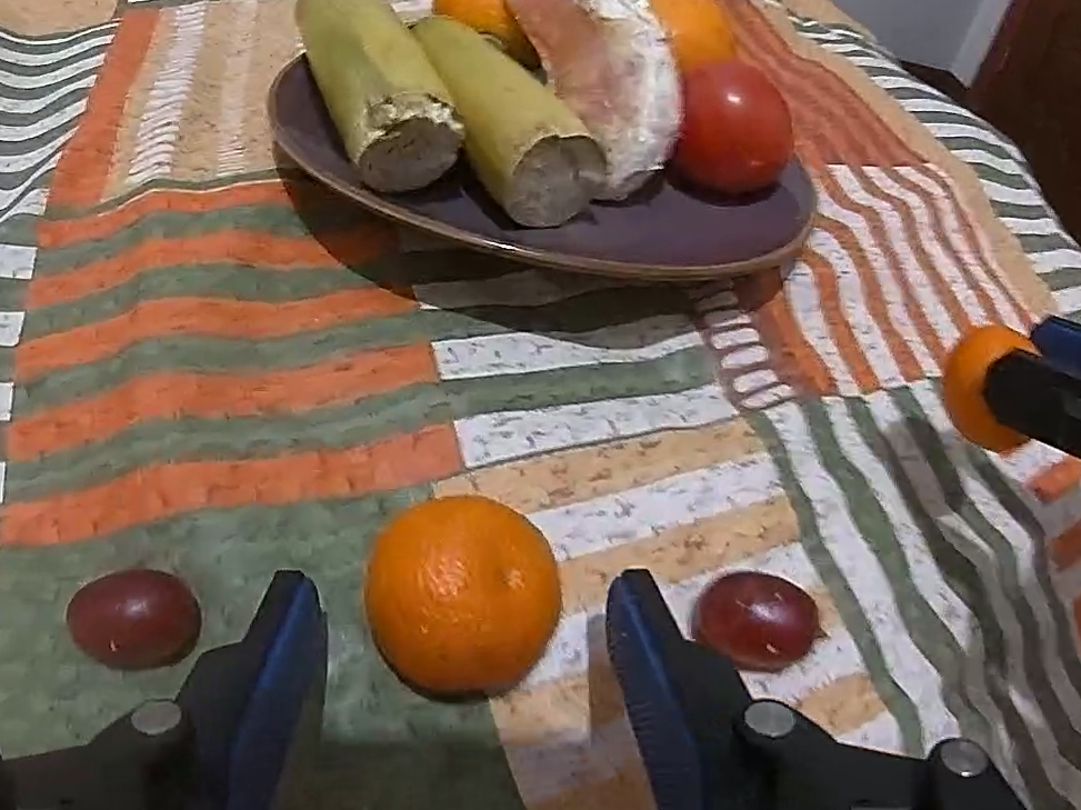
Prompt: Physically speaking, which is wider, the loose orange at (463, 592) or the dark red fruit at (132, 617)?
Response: The loose orange.

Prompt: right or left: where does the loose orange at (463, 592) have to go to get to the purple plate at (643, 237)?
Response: Right.

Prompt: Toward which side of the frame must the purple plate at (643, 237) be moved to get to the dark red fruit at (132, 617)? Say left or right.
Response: Left.

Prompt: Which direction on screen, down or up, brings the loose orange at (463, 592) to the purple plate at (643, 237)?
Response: Up.

